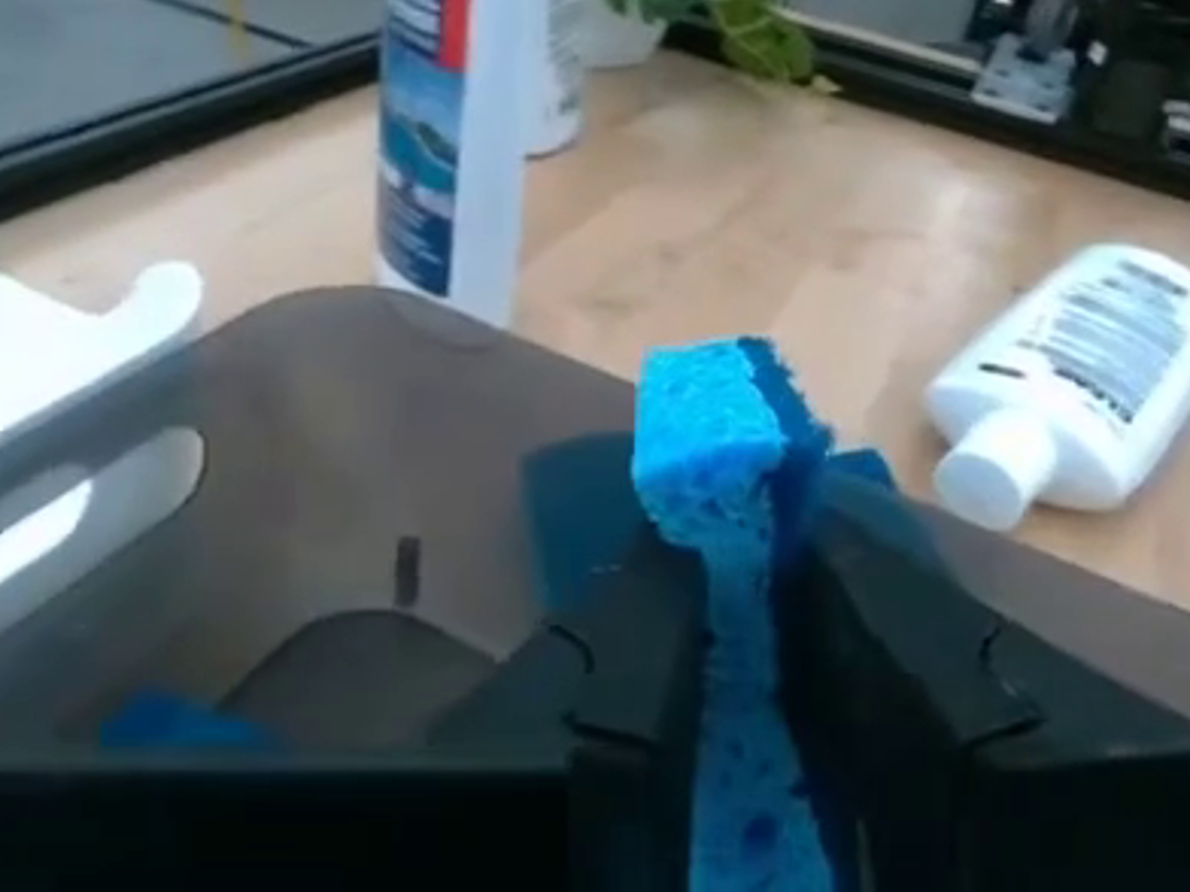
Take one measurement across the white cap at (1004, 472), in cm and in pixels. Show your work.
True size: about 2.6 cm
Edge pixels: (963, 435), (1033, 498)
Size in the image = sqrt((1033 - 963)^2 + (498 - 435)^2) = 94 px
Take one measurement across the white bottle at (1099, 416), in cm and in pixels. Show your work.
True size: about 6.9 cm
Edge pixels: (1003, 319), (1153, 470)
Size in the image = sqrt((1153 - 1003)^2 + (470 - 319)^2) = 213 px
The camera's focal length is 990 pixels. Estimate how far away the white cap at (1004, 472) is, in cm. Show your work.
Distance from the camera = focal length * true size / size in the image = 990 * 2.6 / 94 = 27.4 cm
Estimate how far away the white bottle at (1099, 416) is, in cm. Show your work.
Distance from the camera = focal length * true size / size in the image = 990 * 6.9 / 213 = 32.1 cm
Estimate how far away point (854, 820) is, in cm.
8.1
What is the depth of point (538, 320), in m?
0.349
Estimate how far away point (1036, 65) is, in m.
0.643
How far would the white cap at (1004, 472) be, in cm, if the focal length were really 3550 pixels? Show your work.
Distance from the camera = focal length * true size / size in the image = 3550 * 2.6 / 94 = 98.2 cm
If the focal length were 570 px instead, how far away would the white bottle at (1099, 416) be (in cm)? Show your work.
Distance from the camera = focal length * true size / size in the image = 570 * 6.9 / 213 = 18.5 cm
